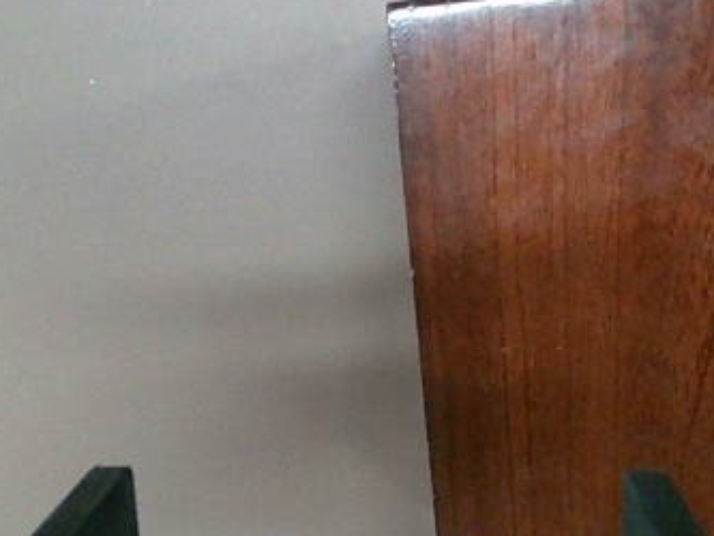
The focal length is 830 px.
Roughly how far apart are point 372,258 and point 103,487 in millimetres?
429

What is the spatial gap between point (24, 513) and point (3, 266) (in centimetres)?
18.5

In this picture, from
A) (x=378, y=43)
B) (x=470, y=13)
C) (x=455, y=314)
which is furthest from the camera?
(x=378, y=43)

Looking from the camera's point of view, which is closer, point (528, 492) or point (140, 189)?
point (528, 492)

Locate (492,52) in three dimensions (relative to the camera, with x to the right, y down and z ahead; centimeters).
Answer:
(5.5, -8.8, 33.6)

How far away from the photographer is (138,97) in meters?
0.552

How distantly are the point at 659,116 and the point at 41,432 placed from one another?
477 millimetres

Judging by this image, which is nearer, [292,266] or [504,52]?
[504,52]

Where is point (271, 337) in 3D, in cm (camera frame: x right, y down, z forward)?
(-6.0, 4.8, 58.4)

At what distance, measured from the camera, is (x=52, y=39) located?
54.6cm

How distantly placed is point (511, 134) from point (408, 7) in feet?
0.219

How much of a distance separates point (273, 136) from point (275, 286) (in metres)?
0.103

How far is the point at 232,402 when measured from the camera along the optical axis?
0.595 metres

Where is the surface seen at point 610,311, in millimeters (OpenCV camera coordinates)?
(110, 19, 359)

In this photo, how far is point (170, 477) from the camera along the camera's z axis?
608 millimetres

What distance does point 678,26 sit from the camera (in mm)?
332

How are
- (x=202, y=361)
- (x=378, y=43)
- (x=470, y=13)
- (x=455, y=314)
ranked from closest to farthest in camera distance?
(x=470, y=13) < (x=455, y=314) < (x=378, y=43) < (x=202, y=361)

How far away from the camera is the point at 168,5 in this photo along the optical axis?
1.768 feet

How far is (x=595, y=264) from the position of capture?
0.354 metres

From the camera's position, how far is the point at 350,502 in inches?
23.93

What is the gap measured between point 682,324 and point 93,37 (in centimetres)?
40.6

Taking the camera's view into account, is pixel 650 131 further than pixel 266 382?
No

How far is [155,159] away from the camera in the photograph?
0.561 m
